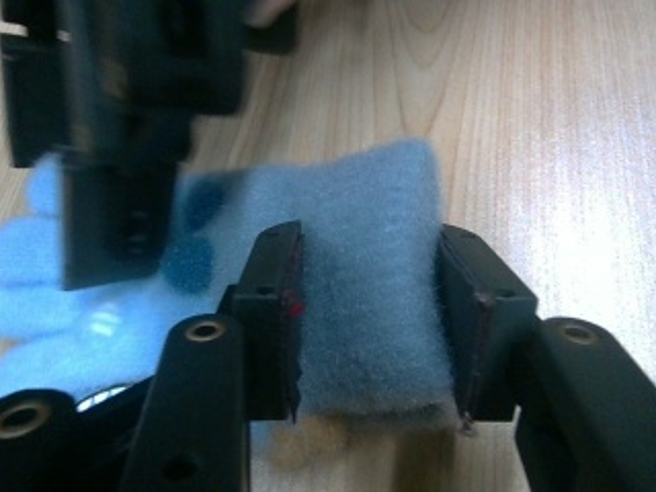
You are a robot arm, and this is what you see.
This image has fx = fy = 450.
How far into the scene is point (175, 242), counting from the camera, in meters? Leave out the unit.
0.110
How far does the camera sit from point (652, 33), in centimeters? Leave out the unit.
13.4
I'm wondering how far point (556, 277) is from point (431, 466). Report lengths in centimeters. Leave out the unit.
5.6
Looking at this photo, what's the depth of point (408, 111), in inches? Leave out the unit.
5.5
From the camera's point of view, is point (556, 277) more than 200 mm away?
no
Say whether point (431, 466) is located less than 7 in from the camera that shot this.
yes
